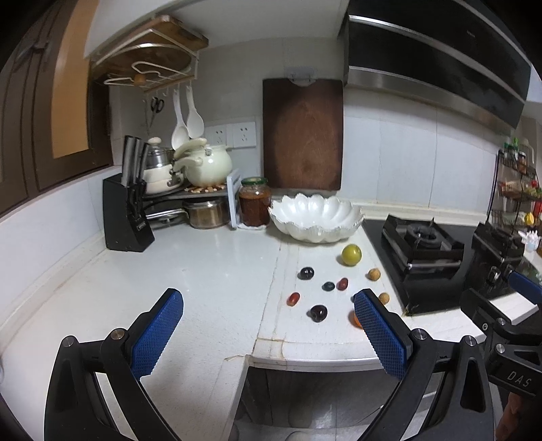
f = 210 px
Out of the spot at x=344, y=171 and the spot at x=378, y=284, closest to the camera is the spot at x=378, y=284.
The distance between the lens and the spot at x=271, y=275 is 0.436 metres.
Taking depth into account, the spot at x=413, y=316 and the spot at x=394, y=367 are 0.327 metres apart.
